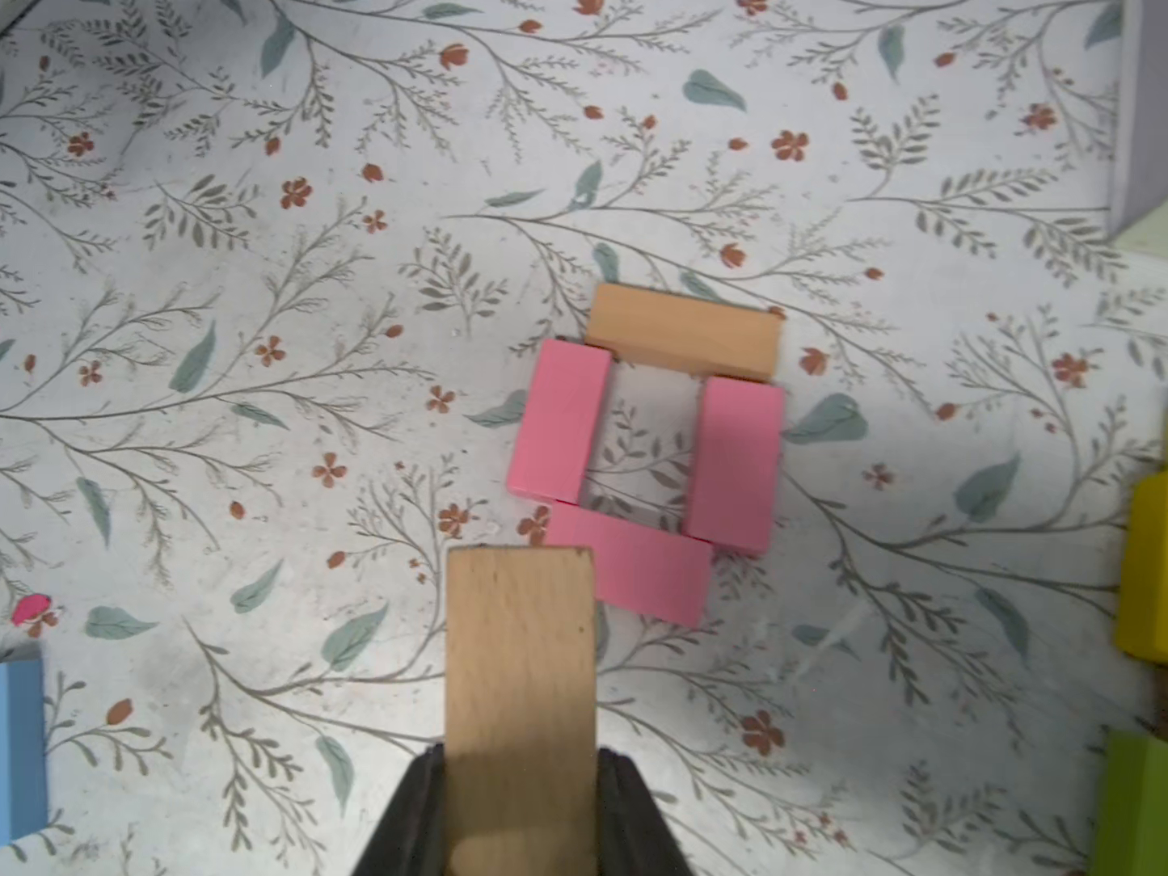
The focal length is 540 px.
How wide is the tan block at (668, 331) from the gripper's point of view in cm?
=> ~2.8cm
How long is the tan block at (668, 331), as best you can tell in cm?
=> ~7.5cm
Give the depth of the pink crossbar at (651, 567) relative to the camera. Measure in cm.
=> ~19.7cm
